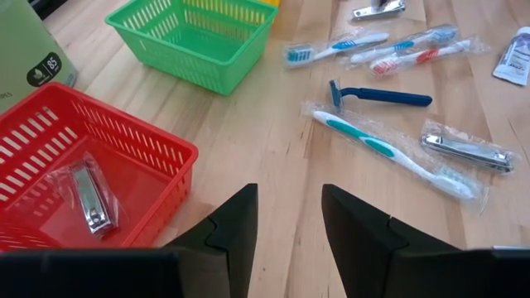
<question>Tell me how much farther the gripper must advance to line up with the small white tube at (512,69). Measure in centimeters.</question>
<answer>Around 25.2cm</answer>
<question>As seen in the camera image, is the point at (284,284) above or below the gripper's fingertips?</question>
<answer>Below</answer>
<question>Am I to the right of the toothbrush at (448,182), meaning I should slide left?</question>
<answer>No</answer>
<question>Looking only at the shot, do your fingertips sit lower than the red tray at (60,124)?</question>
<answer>Yes</answer>
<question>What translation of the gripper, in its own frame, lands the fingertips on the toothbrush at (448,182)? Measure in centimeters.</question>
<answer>Right 15.0cm, down 5.1cm, forward 11.6cm</answer>
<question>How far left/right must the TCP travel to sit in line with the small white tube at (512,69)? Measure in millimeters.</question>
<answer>Right 295mm</answer>
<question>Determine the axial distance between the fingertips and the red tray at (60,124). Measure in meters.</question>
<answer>Around 0.132m</answer>
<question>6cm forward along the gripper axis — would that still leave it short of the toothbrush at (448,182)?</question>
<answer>Yes</answer>
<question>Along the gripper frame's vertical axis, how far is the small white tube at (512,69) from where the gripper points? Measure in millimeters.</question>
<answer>Up 39mm</answer>
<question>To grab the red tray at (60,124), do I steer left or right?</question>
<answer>Left</answer>
